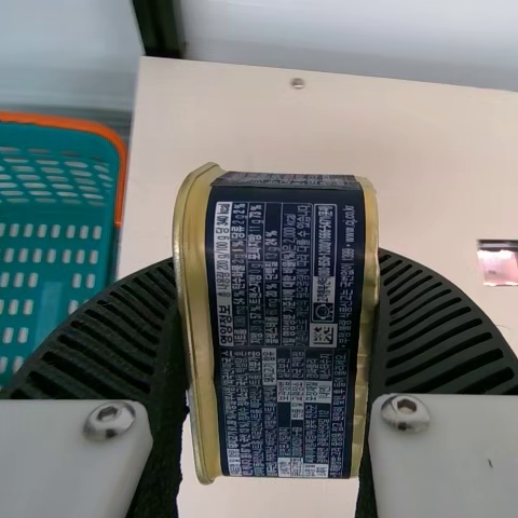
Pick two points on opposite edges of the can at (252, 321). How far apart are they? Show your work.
Physical size ~ 4.6 cm
Edges: (184, 324), (374, 317)
Size in pixels = sqrt((374 - 184)**2 + (324 - 317)**2) = 190 px
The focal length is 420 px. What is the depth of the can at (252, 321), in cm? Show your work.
Depth = focal length * physical size / size in pixels = 420 * 4.6 / 190 = 10.2 cm
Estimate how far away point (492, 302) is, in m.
0.434
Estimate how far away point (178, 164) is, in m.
0.418
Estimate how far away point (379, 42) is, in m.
0.496
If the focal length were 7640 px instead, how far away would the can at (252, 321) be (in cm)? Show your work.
Depth = focal length * physical size / size in pixels = 7640 * 4.6 / 190 = 185.0 cm
